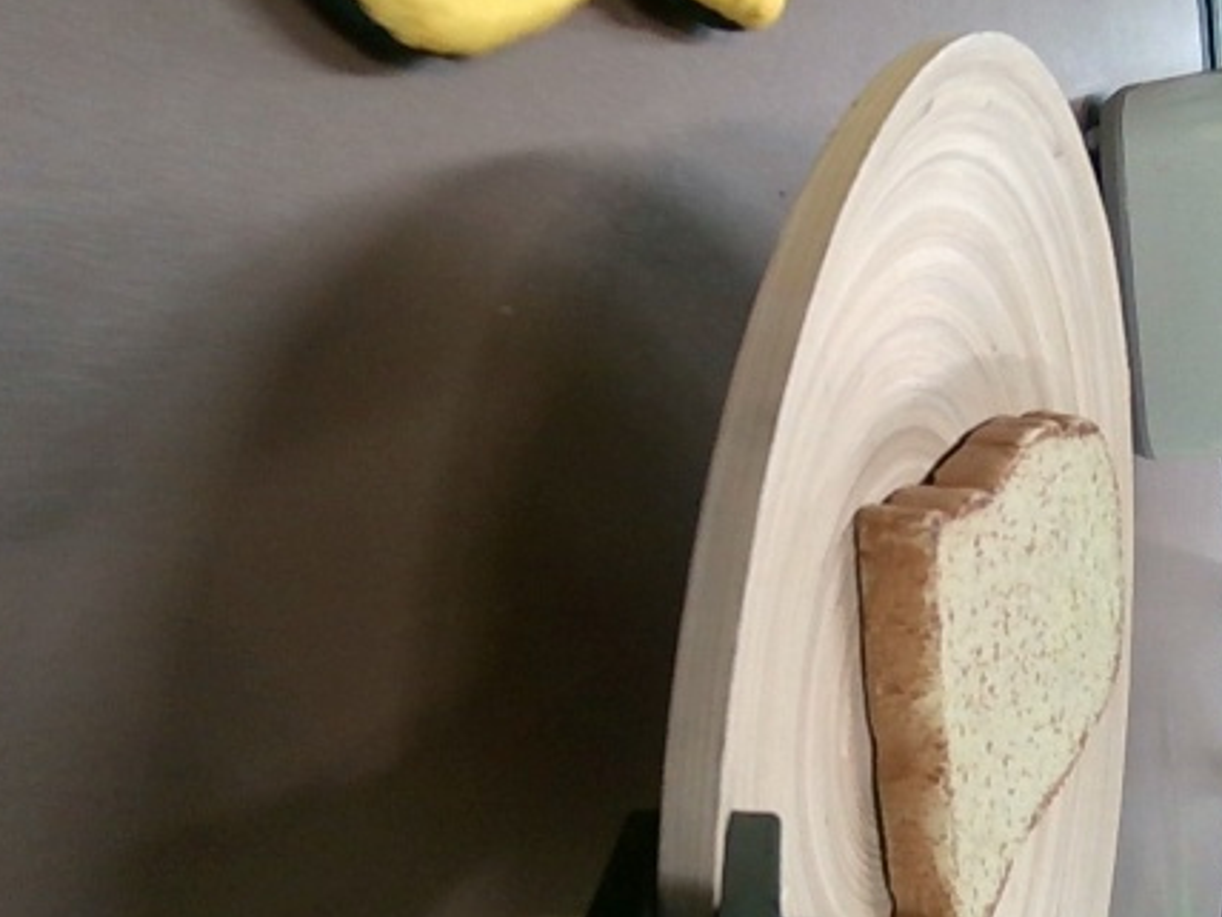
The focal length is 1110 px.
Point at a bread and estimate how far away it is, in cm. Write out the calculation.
Pixel: (989, 561)
Endpoints: (984, 426), (1006, 877)
Span in the image = √((1006 - 984)² + (877 - 426)²) = 452 px
Physical span ≈ 10.8 cm
Depth = focal length × physical span / span in the image = 1110 × 10.8 / 452 = 26.5 cm
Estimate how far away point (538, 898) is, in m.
0.221
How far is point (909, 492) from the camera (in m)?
0.240
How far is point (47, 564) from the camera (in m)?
0.141
